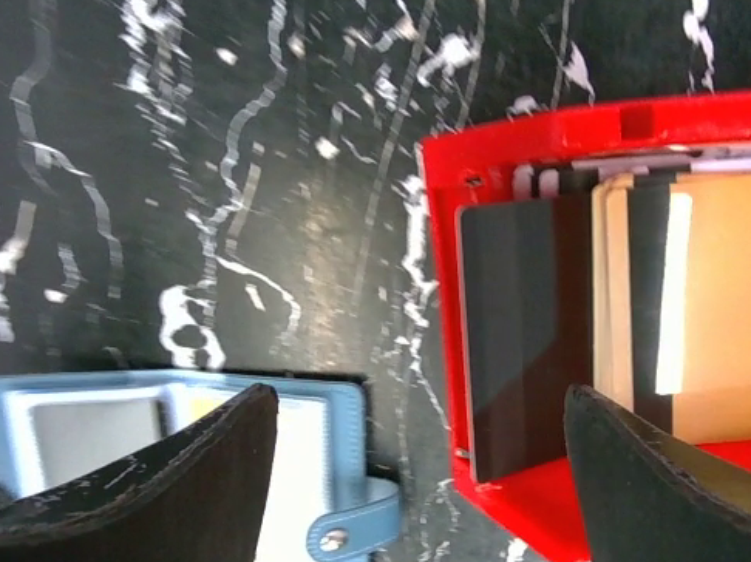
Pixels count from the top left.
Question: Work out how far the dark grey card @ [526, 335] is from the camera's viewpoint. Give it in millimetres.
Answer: approx. 184mm

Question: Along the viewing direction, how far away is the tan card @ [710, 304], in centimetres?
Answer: approx. 18.8cm

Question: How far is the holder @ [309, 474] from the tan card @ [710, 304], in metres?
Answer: approx. 0.160m

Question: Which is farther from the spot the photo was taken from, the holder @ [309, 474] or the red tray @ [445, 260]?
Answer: the holder

